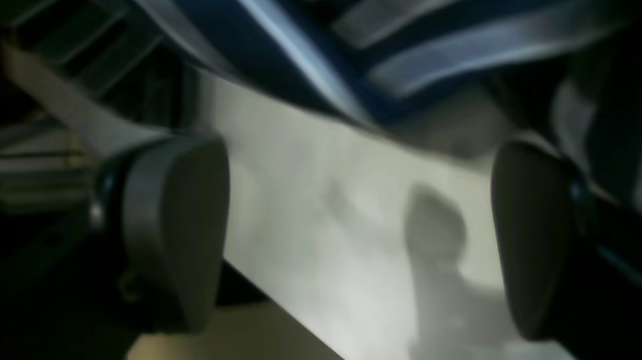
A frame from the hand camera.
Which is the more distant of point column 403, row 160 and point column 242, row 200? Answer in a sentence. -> Point column 242, row 200 is more distant.
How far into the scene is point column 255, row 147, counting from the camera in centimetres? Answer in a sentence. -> It's roughly 32.4 centimeters from the lens.
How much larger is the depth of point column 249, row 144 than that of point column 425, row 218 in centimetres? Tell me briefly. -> Roughly 11.0 centimeters farther from the camera.
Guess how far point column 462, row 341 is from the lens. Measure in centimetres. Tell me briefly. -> 20.7 centimeters from the camera.
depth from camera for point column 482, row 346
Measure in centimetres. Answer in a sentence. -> The depth is 19.9 centimeters.
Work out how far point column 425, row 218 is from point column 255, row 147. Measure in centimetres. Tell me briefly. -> Somewhere around 14.7 centimeters.
